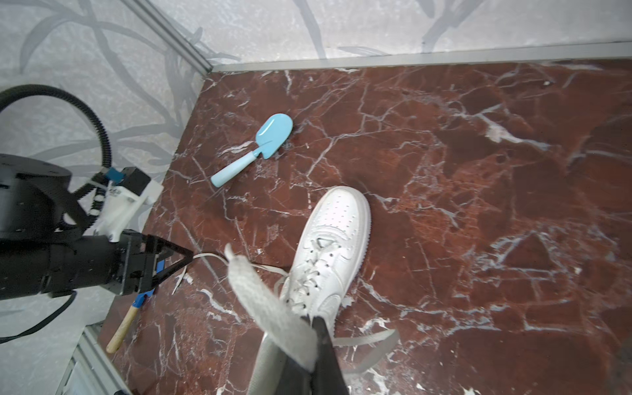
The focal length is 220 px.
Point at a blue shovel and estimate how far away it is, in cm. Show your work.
Pixel: (273, 133)
Edges: (223, 184), (289, 117)
Size in the image = sqrt((289 - 223)^2 + (184 - 117)^2) = 94 px
True size ≈ 18.8 cm
Distance = focal length * true size / size in the image = 220 * 18.8 / 94 = 44.0 cm
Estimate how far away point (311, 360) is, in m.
0.07
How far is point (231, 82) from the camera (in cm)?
57.5
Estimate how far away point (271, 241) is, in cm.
40.2
